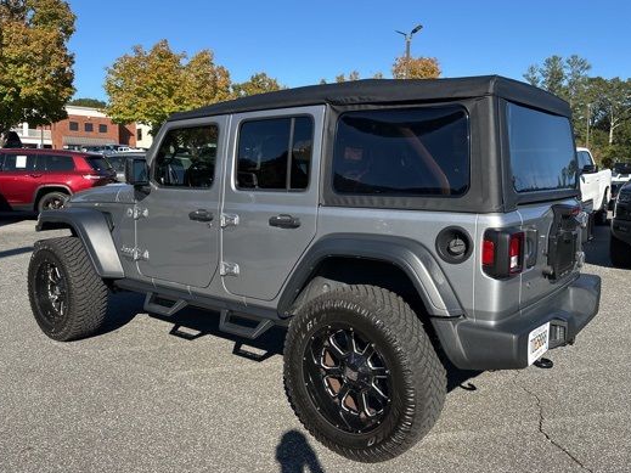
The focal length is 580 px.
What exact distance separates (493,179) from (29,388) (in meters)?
3.25

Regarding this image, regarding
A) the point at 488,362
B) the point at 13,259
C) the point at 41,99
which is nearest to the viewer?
the point at 488,362

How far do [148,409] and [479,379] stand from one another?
2221mm

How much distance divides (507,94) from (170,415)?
265 centimetres

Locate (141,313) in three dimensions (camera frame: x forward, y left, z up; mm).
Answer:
(5809, 1727, -760)

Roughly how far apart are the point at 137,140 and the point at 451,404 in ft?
240

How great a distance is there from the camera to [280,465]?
9.84ft

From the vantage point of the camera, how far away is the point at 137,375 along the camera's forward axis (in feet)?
13.7

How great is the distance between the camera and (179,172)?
13.9 ft

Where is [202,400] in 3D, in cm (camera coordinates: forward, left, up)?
(375, 72, -105)

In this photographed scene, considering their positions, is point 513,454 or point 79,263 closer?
point 513,454

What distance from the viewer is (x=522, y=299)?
3.02 metres

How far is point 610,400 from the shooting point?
3.76 m

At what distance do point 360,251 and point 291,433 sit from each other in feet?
3.78

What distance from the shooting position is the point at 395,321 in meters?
2.87

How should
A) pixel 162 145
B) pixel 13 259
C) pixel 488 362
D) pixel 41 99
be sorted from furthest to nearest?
1. pixel 41 99
2. pixel 13 259
3. pixel 162 145
4. pixel 488 362

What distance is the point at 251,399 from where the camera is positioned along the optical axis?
12.4 feet

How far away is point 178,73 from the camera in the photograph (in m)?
35.7

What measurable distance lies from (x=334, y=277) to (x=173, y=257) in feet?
4.49

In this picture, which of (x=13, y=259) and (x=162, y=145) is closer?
(x=162, y=145)

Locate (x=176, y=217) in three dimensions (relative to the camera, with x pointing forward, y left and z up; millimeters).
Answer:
(4115, 977, 138)

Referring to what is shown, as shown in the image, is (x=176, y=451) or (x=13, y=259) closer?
(x=176, y=451)

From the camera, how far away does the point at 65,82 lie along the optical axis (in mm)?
26343
